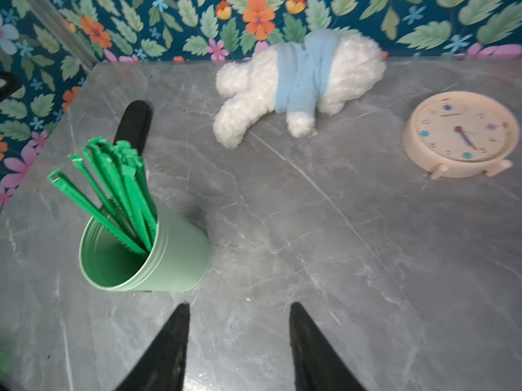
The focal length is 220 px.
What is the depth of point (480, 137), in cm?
30.7
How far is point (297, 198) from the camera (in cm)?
37.2
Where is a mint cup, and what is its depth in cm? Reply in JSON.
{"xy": [173, 269], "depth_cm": 27.8}
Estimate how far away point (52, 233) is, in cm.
48.5
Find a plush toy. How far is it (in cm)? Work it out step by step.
Location: (321, 72)
Endpoints: (281, 44), (312, 134)
Apparent size = √((312 - 281)² + (134 - 44)²) = 95 px
True size ≈ 14.6 cm
Distance = focal length · true size / apparent size = 220 · 14.6 / 95 = 33.8 cm
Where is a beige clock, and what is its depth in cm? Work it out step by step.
Location: (460, 136)
Endpoints: (459, 91), (463, 177)
Apparent size = √((463 - 459)² + (177 - 91)²) = 86 px
True size ≈ 12.7 cm
Distance = focal length · true size / apparent size = 220 · 12.7 / 86 = 32.5 cm
